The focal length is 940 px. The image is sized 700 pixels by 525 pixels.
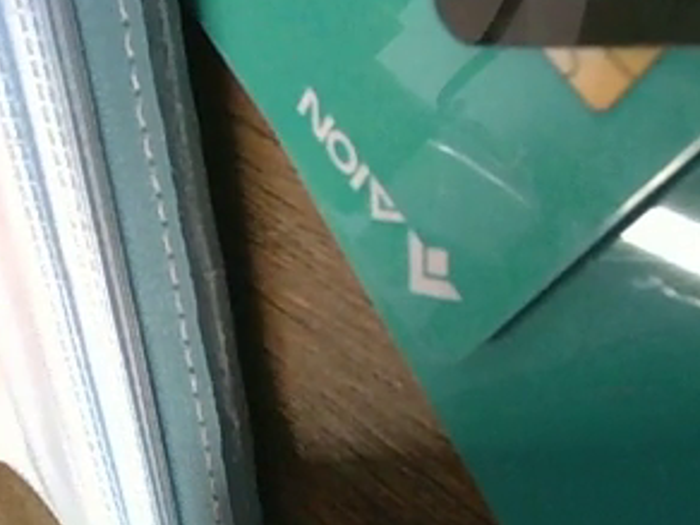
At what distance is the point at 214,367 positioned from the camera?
3.39 inches

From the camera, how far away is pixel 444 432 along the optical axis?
0.073 m

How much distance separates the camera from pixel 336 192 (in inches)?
2.72

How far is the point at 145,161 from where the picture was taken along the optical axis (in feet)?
0.260

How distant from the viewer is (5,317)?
0.347 feet

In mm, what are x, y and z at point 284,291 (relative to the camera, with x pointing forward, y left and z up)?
(82, 6, -2)

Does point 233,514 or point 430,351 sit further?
point 233,514

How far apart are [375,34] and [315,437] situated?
0.040 metres

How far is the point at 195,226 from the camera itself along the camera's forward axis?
0.081 meters

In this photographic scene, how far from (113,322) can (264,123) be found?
26 mm

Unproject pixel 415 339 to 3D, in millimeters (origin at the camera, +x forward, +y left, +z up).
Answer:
(69, -5, -5)

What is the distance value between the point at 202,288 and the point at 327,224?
1.5cm

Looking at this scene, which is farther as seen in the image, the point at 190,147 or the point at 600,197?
the point at 190,147

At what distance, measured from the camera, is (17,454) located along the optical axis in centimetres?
12.0

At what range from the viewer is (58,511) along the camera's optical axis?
117 millimetres

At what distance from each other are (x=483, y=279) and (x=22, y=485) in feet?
0.430

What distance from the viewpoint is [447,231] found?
6.2 cm

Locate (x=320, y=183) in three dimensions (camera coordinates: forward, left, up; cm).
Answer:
(7.0, 0.2, 0.6)

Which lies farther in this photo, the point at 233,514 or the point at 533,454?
the point at 233,514
